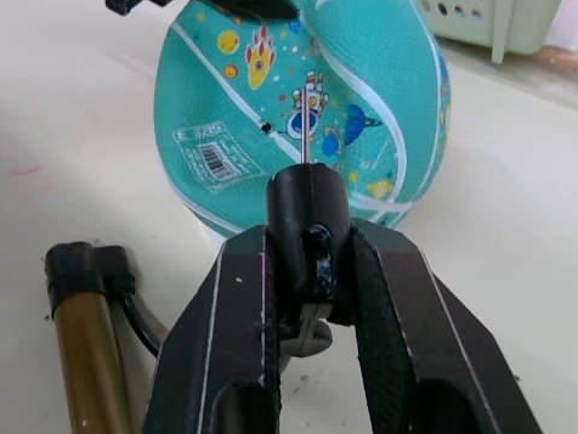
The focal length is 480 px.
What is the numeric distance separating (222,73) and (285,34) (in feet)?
0.140

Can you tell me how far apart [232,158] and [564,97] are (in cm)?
38.5

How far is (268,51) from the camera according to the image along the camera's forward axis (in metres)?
0.270

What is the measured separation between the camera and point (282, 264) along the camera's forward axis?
91 mm

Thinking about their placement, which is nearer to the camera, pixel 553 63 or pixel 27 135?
pixel 27 135

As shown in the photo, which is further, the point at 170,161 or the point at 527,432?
the point at 170,161

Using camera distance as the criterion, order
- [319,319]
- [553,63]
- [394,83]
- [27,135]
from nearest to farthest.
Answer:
[319,319] → [394,83] → [27,135] → [553,63]

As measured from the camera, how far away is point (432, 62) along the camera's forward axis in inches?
9.15

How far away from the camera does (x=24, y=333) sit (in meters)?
0.241

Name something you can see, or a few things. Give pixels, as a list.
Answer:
- needle [305, 147]

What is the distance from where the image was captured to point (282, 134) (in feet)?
0.867

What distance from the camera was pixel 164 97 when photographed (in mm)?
278

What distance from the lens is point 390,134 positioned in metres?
0.229

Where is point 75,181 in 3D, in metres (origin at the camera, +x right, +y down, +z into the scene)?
(-0.152, -0.025, 0.328)

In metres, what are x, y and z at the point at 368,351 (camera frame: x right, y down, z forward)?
(0.013, 0.023, 0.081)

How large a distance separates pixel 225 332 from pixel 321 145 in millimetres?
199

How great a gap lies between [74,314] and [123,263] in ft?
0.157

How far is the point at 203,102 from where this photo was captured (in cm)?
27.5
